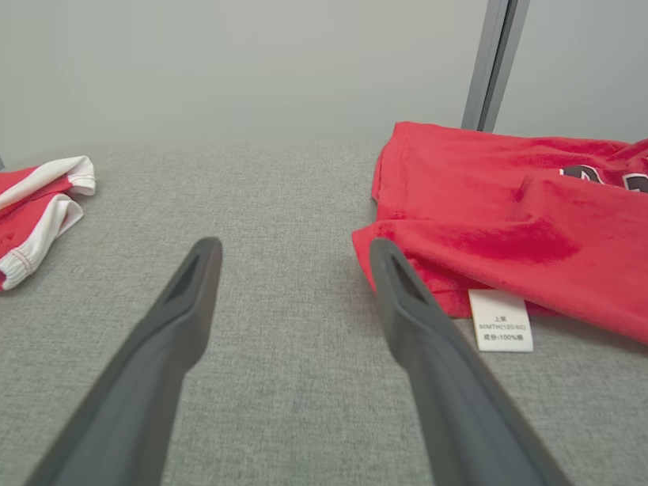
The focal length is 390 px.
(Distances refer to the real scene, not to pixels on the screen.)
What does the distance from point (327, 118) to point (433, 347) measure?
67.1cm

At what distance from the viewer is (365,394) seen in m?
0.177

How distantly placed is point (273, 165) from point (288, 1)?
382 mm

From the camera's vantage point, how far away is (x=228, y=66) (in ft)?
2.133

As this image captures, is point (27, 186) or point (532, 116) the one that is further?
point (532, 116)

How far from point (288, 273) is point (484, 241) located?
112 millimetres

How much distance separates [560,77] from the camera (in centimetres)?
64.6

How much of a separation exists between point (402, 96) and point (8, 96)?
2.517 feet

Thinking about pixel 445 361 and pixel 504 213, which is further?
pixel 504 213

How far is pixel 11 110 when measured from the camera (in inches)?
28.80

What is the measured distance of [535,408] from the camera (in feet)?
0.563

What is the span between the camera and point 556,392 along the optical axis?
6.96 inches

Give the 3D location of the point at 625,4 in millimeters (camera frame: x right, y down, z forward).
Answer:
(464, -366, 571)

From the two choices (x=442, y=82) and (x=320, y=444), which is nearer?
(x=320, y=444)

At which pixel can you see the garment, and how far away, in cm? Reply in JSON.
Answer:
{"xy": [594, 242], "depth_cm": 23.1}

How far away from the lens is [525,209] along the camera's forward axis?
23.3 centimetres

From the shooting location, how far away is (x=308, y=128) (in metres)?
0.707

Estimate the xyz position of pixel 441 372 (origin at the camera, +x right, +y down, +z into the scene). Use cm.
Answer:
(2.0, 2.2, 6.9)
